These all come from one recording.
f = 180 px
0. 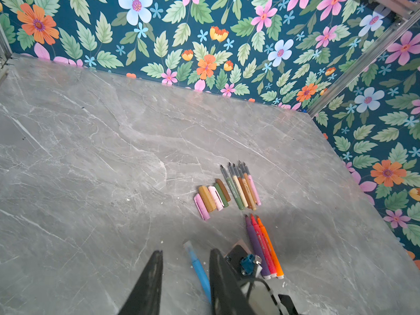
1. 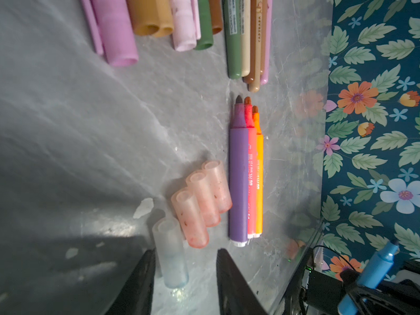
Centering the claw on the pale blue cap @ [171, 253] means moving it 8 millimeters left and 1 millimeter up.
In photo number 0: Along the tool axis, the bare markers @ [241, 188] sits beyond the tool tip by 314 millimeters.
